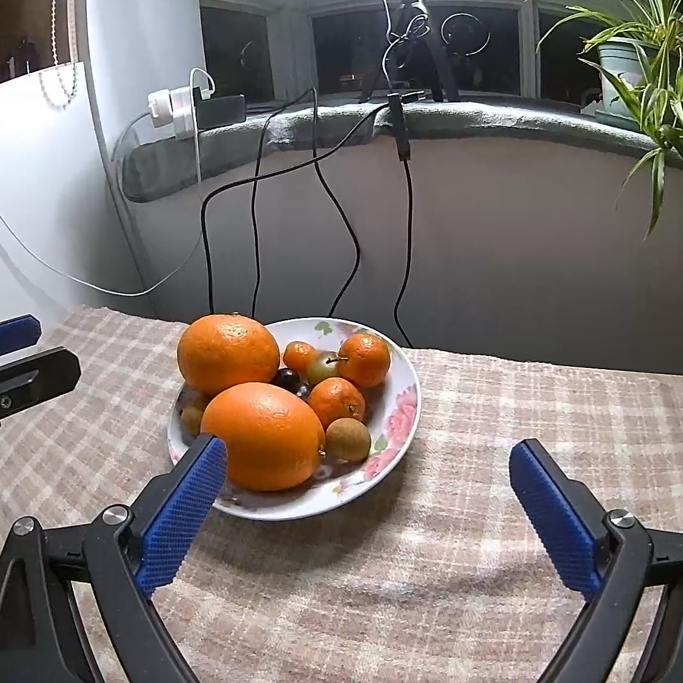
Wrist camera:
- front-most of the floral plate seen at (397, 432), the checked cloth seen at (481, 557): the checked cloth
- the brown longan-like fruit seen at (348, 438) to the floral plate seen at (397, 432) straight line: 32mm
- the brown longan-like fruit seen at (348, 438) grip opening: 27mm
